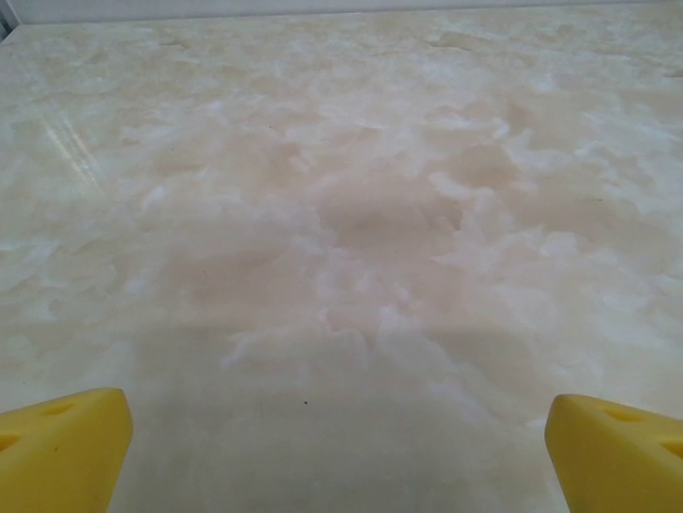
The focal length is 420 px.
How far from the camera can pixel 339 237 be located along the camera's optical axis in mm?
202

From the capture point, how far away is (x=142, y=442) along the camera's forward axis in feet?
0.48

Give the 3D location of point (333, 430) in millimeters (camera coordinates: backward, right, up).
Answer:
(-148, 0, -60)

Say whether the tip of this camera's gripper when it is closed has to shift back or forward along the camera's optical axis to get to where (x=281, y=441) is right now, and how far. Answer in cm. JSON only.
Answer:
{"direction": "forward", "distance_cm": 5.3}

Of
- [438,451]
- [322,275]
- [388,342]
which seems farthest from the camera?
[322,275]

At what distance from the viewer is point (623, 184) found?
0.716 feet

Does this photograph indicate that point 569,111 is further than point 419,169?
Yes

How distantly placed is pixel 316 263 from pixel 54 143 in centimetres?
19.0

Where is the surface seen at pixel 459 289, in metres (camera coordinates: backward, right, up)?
(-0.182, 0.054, -0.013)

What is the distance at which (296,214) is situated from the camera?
0.21 m

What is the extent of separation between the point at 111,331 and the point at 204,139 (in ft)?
0.43

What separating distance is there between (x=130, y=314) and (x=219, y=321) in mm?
39

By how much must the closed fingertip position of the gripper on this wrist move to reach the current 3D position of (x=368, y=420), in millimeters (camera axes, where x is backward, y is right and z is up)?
(-56, 11, -23)

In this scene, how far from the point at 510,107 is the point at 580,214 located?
3.68 inches

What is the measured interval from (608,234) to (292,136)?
176mm

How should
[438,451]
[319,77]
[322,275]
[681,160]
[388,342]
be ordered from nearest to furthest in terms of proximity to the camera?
[438,451]
[388,342]
[322,275]
[681,160]
[319,77]

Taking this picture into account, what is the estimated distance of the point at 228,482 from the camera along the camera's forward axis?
0.14m

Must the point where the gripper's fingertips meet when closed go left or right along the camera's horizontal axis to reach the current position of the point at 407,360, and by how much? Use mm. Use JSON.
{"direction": "right", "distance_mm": 27}

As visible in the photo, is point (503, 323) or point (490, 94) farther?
point (490, 94)

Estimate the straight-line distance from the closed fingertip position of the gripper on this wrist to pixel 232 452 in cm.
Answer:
7.0

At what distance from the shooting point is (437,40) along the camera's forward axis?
32.0 centimetres

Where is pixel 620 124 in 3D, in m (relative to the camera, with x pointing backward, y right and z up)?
(-0.249, 0.172, 0.081)

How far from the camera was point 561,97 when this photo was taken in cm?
26.8

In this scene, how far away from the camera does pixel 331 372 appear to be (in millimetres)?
161

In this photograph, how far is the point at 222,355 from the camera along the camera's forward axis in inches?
6.58

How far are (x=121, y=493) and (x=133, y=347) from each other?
0.05 m

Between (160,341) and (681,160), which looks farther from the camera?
(681,160)
